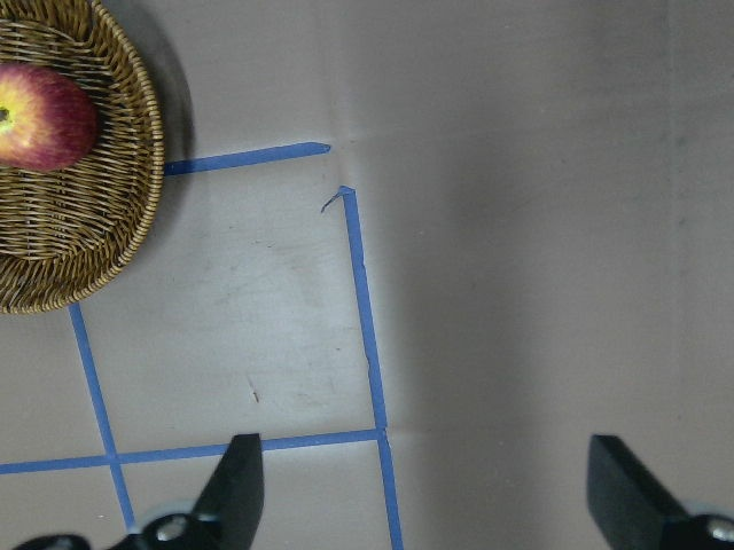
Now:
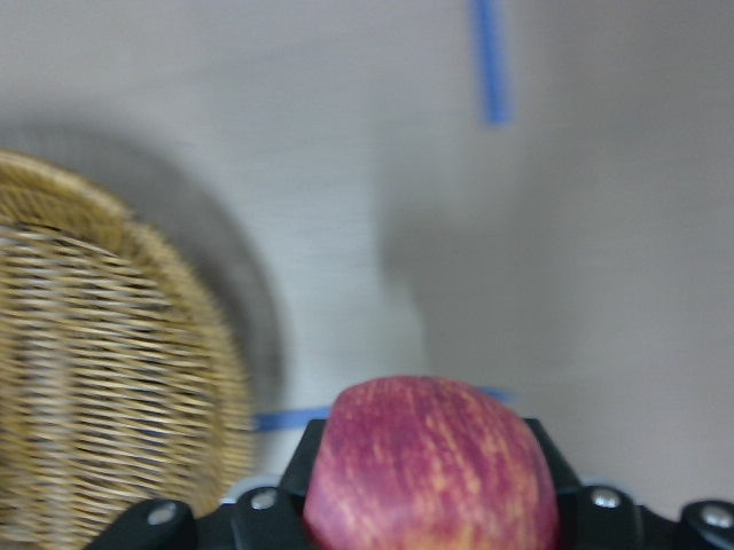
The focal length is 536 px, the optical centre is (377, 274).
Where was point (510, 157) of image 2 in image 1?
out of view
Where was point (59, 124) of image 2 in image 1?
out of view
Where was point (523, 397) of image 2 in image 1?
[268, 134]
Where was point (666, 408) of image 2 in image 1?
[355, 147]
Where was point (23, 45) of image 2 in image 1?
out of view
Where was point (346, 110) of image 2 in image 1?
out of view
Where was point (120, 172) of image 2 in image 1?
out of view
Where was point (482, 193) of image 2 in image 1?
out of view
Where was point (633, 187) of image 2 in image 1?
out of view
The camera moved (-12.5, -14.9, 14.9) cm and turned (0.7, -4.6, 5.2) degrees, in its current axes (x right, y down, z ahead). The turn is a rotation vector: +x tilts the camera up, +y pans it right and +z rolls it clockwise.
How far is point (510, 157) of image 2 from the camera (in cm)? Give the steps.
In image 1: out of view, so can't triangulate
Depth ≈ 22.4 cm
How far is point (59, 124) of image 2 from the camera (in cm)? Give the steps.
In image 1: out of view, so can't triangulate
Depth ≈ 23.9 cm
